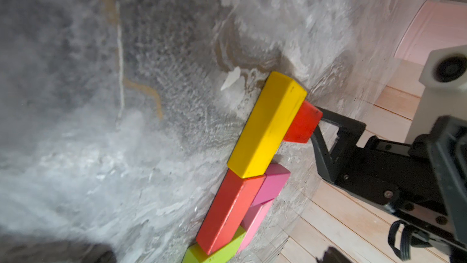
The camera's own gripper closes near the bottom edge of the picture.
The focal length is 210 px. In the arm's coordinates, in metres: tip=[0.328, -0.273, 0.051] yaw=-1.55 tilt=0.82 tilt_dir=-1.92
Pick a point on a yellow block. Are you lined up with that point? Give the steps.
Yellow block: pixel (282, 97)
Where the gripper would land, going straight down: (175, 207)
Gap right in the image ≈ 0.067 m
Gap up in the image ≈ 0.043 m
Image right, in the arm's axes = (cos(yaw), sin(yaw)) = (cos(-1.55), sin(-1.55)) = (0.021, -1.000)
Image up, in the arm's axes = (-sin(yaw), cos(yaw)) = (1.000, 0.021)
Move = gap right · image right + gap up · image up = 0.067 · (0.021, -1.000) + 0.043 · (1.000, 0.021) = (0.044, -0.066) m
Goal = tip + move = (0.328, -0.273) + (0.044, -0.066) = (0.372, -0.339) m
Length of the move = √(0.044² + (-0.066)²) = 0.079 m
Lined up (within 0.02 m)? 0.079 ≥ 0.02, so no
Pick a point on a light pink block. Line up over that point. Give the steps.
Light pink block: pixel (255, 216)
Where the gripper would land, going straight down: (175, 207)
Gap right in the image ≈ 0.064 m
Gap up in the image ≈ -0.070 m
Image right, in the arm's axes = (cos(yaw), sin(yaw)) = (cos(-1.55), sin(-1.55)) = (0.021, -1.000)
Image up, in the arm's axes = (-sin(yaw), cos(yaw)) = (1.000, 0.021)
Move = gap right · image right + gap up · image up = 0.064 · (0.021, -1.000) + (-0.070) · (1.000, 0.021) = (-0.069, -0.065) m
Goal = tip + move = (0.328, -0.273) + (-0.069, -0.065) = (0.259, -0.338) m
Length of the move = √((-0.069)² + (-0.065)²) = 0.095 m
Lined up before moving (within 0.02 m)? 0.095 ≥ 0.02, so no
